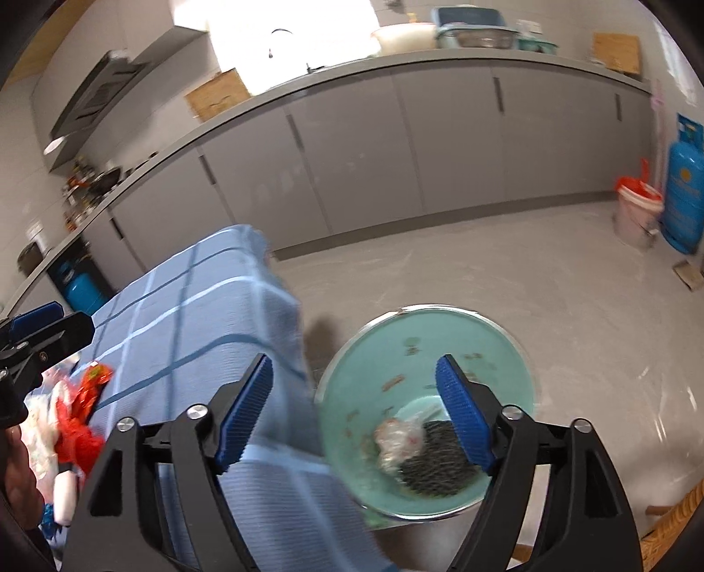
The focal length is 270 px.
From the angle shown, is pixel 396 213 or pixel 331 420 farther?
pixel 396 213

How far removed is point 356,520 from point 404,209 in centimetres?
113.1

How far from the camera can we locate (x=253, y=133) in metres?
0.908

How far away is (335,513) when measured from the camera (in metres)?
0.135

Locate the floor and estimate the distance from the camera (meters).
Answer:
(506, 263), 0.885 meters

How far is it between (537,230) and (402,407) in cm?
101.9

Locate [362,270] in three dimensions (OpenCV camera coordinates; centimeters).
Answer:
(3.8, -7.5, 109.4)

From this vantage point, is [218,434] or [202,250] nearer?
[218,434]

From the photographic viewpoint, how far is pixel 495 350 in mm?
264

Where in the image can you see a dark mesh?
(434, 467)

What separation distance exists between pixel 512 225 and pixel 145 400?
51.24 inches

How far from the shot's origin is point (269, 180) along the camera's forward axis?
3.437 feet

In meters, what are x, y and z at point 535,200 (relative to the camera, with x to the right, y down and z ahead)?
(0.878, -0.427, 1.041)

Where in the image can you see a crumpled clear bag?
(399, 442)

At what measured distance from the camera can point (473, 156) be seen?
3.099 feet

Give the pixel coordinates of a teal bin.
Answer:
[421, 405]

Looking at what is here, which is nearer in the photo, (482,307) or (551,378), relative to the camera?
(551,378)

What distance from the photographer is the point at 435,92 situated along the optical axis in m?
0.788

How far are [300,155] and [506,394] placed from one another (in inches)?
41.18

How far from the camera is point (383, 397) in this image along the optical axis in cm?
36.6

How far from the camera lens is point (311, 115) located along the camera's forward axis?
871 mm

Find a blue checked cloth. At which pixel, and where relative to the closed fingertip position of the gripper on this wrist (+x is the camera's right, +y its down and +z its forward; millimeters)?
(206,316), offset (-150, -9, 119)
